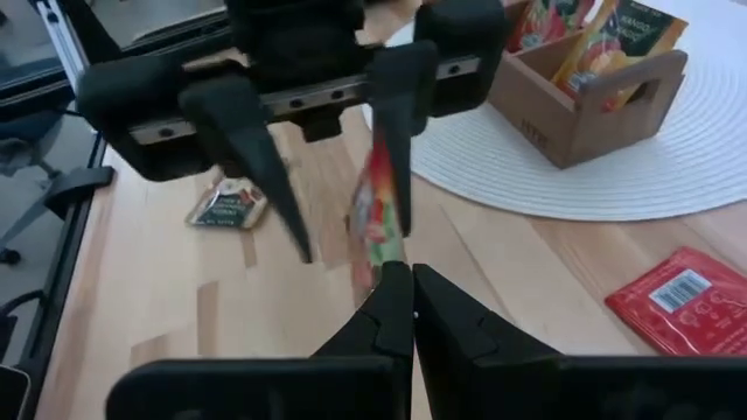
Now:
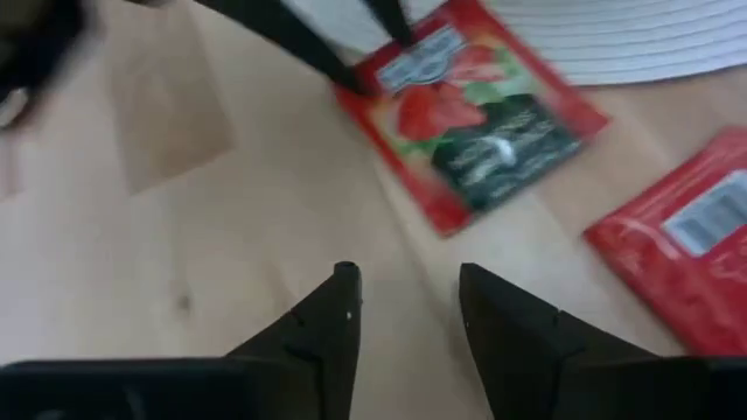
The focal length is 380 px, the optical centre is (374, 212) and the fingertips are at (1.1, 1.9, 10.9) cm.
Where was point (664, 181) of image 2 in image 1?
[648, 273]
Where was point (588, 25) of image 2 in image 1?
[593, 188]
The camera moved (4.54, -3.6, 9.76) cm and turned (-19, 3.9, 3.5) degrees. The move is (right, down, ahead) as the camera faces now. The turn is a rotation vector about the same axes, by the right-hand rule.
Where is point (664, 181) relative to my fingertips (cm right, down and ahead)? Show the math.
Match in image 1: (648, 273)
Lens distortion: small
Corrected for the turn = (648, 273) rotated by (19, -3.9, -3.5) degrees = (612, 130)
Disparity in x = 612 − 664 = -52 px
Pixels from centre = 612 − 374 = 238 px
Depth = (focal length × move right − pixels from centre × move ahead) / disparity = (380 × 4.54 − 238 × 9.76) / (-52) = (1725.2 − 2322.88) / (-52) = -597.68 / (-52) = 11.5 cm
Right of the camera = (x − centre x) × depth / focal length = (664 − 374) × 11.5 / 380 = 8.8 cm
Down from the camera = (y − centre y) × depth / focal length = (181 − 212) × 11.5 / 380 = -0.9 cm
From the fingertips = (right, down, depth) − fingertips = (8.8, -0.9, 11.5) − (1.1, 1.9, 10.9) = (7.7, -2.8, 0.6) cm
Is that point where the fingertips would close? no
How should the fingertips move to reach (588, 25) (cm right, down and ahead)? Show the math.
Match in image 1: (593, 188)
Lens distortion: small, but the parallax is too slight for a reliable depth
Estimated depth ≈ 14.1 cm
Right of the camera ≈ 8.1 cm
Down from the camera ≈ -7.0 cm
From the fingertips = (right, down, depth) − fingertips = (8.1, -7.0, 14.1) − (1.1, 1.9, 10.9) = (7.0, -8.9, 3.2) cm
Is that point where the fingertips would close? no
